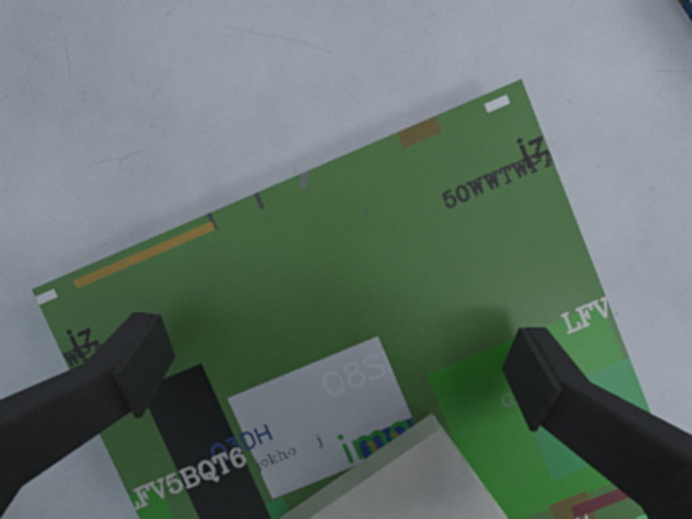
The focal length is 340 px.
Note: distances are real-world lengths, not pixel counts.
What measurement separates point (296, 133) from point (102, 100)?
6.5 cm

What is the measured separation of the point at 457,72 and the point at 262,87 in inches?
2.53

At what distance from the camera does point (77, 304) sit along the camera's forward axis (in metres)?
0.105

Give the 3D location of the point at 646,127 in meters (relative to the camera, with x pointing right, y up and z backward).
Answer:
(0.099, 0.043, -0.113)

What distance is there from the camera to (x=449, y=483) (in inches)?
3.84

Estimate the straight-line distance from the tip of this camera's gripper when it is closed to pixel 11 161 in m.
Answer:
0.125

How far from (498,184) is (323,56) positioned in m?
0.070

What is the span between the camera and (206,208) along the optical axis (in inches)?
4.55

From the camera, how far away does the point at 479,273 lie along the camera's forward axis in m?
0.103

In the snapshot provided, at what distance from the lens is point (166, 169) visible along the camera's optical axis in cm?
11.5

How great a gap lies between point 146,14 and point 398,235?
109 mm

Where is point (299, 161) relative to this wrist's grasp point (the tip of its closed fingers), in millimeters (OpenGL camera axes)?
(-14, 56, -16)

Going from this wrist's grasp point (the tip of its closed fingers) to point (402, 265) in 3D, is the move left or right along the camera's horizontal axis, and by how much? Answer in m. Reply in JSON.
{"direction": "right", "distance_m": 0.019}

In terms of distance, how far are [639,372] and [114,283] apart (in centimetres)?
17.4

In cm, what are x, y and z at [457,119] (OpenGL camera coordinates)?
(3.3, 4.1, -10.1)

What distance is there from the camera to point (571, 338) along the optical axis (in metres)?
0.104

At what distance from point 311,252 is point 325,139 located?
0.128ft

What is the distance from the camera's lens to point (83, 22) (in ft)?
0.369

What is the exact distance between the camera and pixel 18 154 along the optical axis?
11.5 centimetres

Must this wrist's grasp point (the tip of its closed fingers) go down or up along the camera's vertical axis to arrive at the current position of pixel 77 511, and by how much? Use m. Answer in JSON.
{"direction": "down", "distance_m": 0.066}

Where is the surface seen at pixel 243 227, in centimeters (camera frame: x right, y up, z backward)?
(-3.1, 1.0, -10.3)

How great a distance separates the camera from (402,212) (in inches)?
4.04
